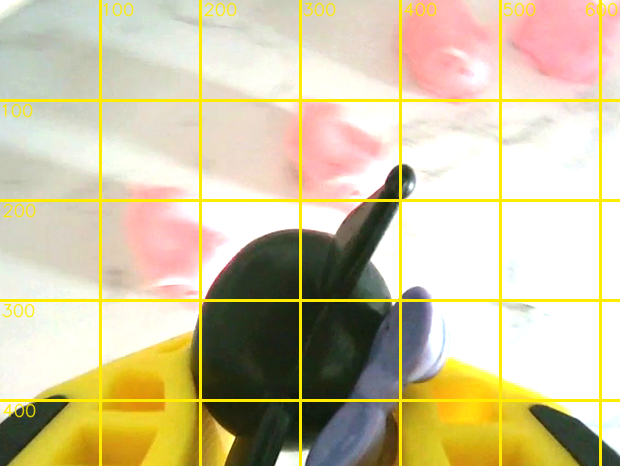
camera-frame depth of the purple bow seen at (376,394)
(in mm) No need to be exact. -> 63
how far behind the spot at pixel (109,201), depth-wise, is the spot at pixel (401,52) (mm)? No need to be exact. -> 28
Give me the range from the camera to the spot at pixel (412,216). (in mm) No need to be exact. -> 183
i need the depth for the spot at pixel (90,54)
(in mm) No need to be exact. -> 176
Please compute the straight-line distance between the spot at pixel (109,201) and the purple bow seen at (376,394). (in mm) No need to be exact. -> 142
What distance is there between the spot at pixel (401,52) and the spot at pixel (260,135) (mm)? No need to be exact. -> 77
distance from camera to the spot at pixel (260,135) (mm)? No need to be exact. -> 180
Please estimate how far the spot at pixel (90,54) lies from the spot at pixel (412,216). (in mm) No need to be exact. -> 154
